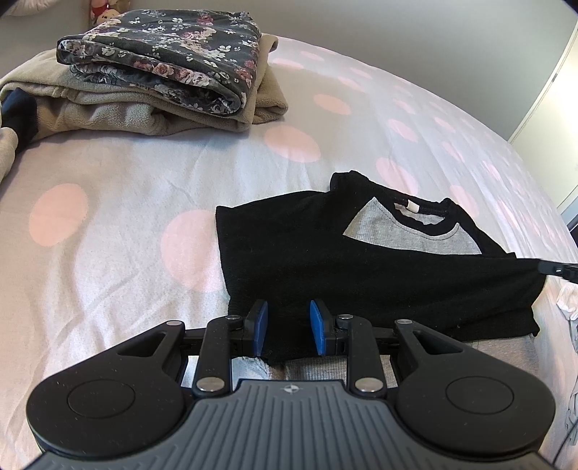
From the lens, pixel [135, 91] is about 21.5cm away.
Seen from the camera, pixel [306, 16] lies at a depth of 107.8cm.
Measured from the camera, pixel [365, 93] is 52.1cm away.
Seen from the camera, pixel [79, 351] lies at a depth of 13.0cm.
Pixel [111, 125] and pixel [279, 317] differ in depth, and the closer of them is pixel [279, 317].
